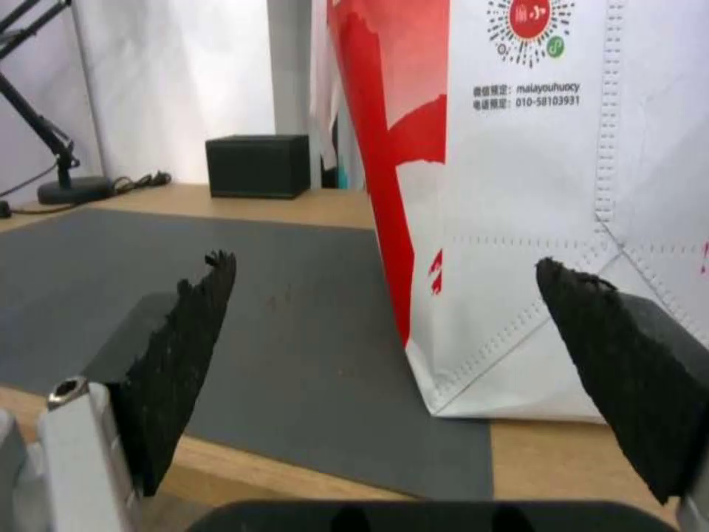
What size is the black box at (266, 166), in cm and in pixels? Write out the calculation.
Physical size ~ 22.7 cm
Edge pixels: (207, 166), (309, 166)
Size in the image = 309 - 207 = 102 px
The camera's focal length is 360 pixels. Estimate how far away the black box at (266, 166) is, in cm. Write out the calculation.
Depth = focal length * physical size / size in the image = 360 * 22.7 / 102 = 80.1 cm
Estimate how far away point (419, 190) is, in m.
0.239
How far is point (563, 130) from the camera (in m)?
0.210
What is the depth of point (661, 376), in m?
0.079
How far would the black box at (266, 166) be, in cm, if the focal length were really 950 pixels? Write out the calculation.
Depth = focal length * physical size / size in the image = 950 * 22.7 / 102 = 211.4 cm
